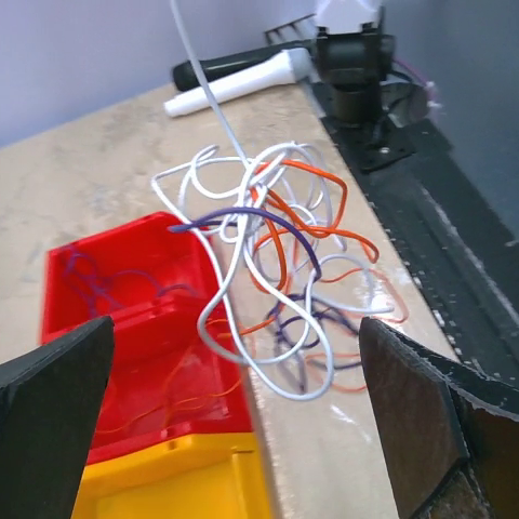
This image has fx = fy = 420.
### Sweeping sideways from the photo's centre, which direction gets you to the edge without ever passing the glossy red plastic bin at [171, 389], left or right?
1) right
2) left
1

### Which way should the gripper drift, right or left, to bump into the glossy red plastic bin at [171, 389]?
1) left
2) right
1

